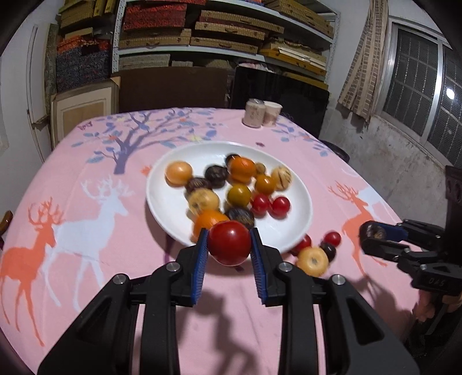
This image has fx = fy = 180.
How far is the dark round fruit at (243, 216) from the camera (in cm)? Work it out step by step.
Actual size ≈ 3.7 cm
Endpoints: (229, 209), (254, 222)
Apparent size = √((254 − 229)² + (222 − 209)²) = 28 px
Depth = focal length × actual size / apparent size = 180 × 3.7 / 28 = 23.8 cm
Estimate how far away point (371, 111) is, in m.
1.011
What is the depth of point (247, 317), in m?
0.153
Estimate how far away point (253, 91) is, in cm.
121.9
